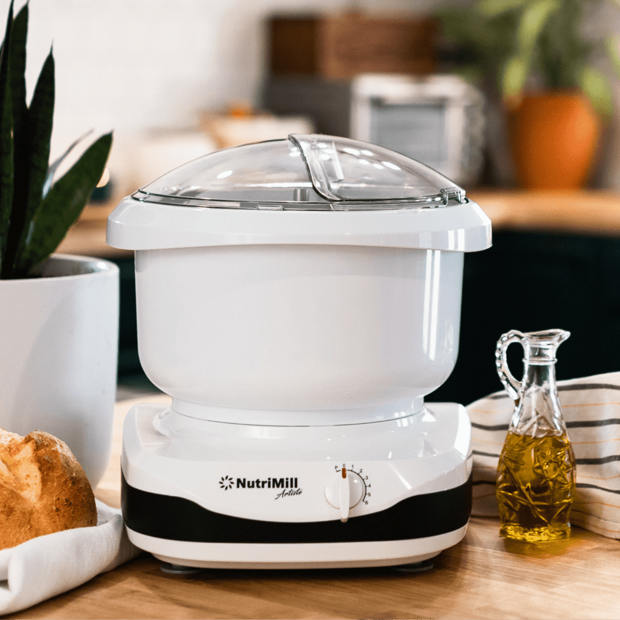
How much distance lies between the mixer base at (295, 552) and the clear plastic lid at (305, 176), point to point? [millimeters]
roughly 301 mm
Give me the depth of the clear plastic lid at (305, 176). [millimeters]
roughly 1121 mm
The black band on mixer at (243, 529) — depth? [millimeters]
roughly 1031 mm
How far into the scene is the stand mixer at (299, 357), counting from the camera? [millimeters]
roughly 1034 mm
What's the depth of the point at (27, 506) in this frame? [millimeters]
roughly 1046 mm
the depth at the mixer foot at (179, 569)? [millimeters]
roughly 1059 mm
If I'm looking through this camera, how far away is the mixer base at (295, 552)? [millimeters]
roughly 1033 mm
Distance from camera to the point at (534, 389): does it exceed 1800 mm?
no
